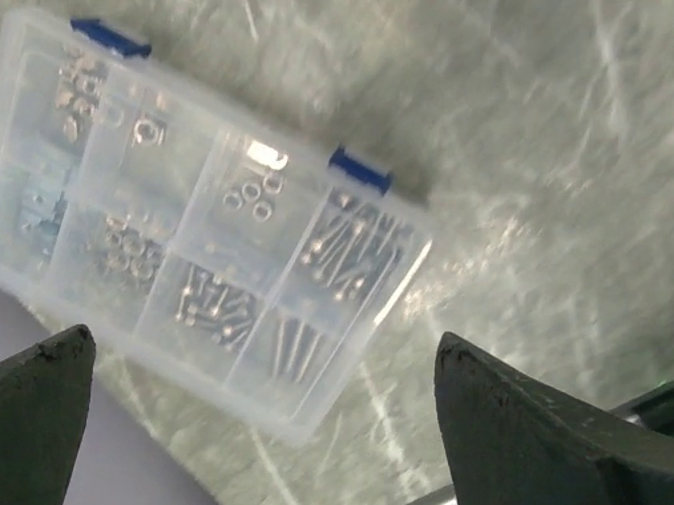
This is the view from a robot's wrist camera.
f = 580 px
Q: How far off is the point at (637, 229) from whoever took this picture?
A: Its depth is about 26.5 cm.
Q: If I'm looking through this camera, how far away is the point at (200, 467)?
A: Roughly 35.6 cm.
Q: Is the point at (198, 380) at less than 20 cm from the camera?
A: no
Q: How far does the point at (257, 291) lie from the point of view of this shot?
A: About 29.0 cm from the camera.
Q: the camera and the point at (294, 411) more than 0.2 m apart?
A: yes
